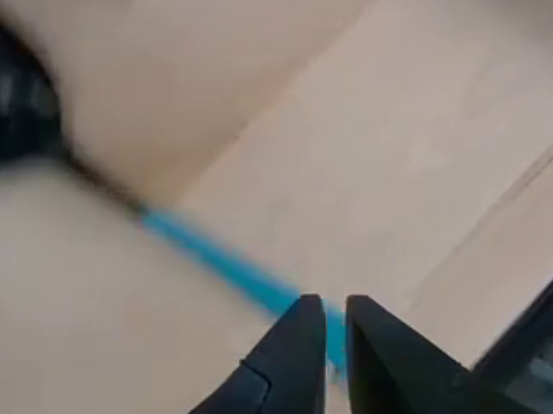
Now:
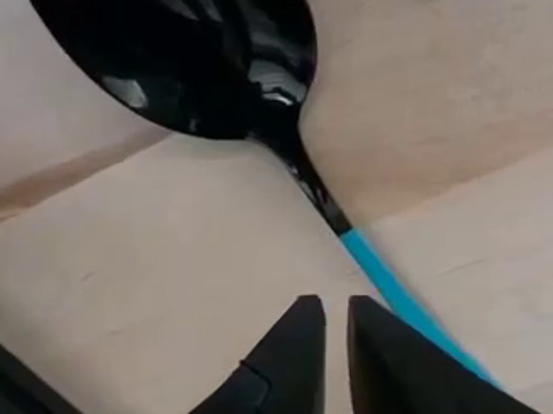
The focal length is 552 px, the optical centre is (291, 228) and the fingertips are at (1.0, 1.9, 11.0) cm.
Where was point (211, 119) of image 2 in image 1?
out of view
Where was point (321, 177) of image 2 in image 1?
[111, 175]
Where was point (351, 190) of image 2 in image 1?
[143, 178]
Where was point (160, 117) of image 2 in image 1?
out of view
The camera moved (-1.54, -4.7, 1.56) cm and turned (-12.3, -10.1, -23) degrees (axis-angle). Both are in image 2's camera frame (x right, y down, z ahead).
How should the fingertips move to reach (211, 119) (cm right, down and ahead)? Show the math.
In image 1: out of view, so can't triangulate
Estimated depth ~ 11.7 cm
Right of the camera = (x - centre x) * depth / focal length = (211 - 291) * 11.7 / 552 = -1.7 cm
Down from the camera = (y - centre y) * depth / focal length = (119 - 228) * 11.7 / 552 = -2.3 cm
Offset = (right, down, depth) - fingertips = (-1.7, -2.3, 11.7) - (1.0, 1.9, 11.0) = (-2.7, -4.2, 0.7) cm
Is that point where the fingertips would close? no
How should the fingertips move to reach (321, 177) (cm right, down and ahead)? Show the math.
In image 1: (111, 175)
Lens distortion: small
Corrected for the turn = (111, 175) rotated by (12.3, 10.1, 23) degrees = (264, 9)
Disparity in y = 9 - 177 = -168 px
Pixels from centre = 9 - 228 = -219 px
Depth = (focal length * move down - pixels from centre * move ahead) / disparity = (552 * (-4.7) - (-219) * 1.56) / (-168) = (-2594.4 - (-341.64)) / (-168) = -2252.76 / (-168) = 13.4 cm
Right of the camera = (x - centre x) * depth / focal length = (321 - 291) * 13.4 / 552 = 0.7 cm
Down from the camera = (y - centre y) * depth / focal length = (177 - 228) * 13.4 / 552 = -1.2 cm
Offset = (right, down, depth) - fingertips = (0.7, -1.2, 13.4) - (1.0, 1.9, 11.0) = (-0.3, -3.1, 2.4) cm
Is that point where the fingertips would close? no
